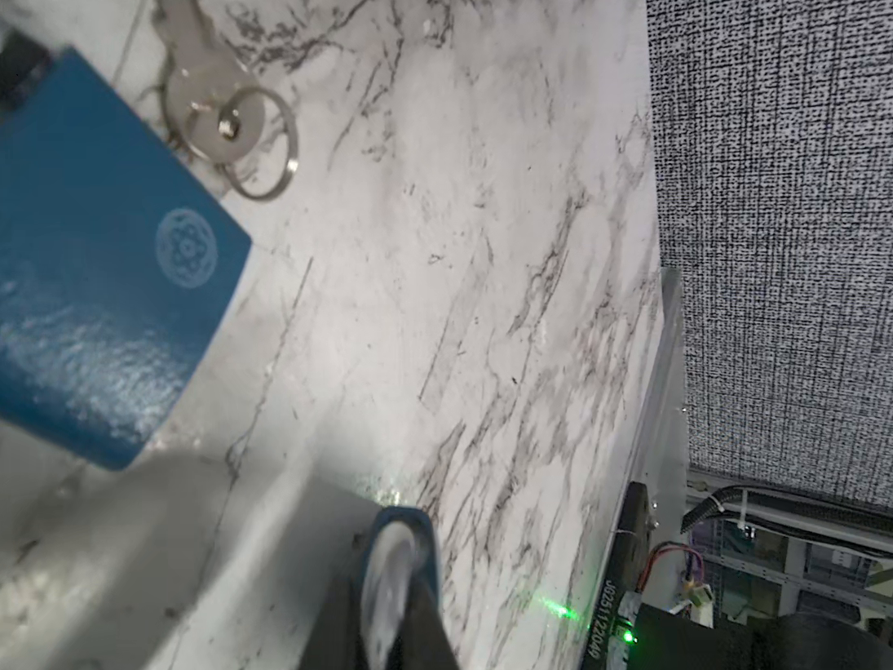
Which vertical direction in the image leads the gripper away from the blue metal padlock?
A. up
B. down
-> B
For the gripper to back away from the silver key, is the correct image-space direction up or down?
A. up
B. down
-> B
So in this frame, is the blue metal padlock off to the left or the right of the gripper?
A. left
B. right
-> A
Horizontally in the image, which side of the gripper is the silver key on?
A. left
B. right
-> A
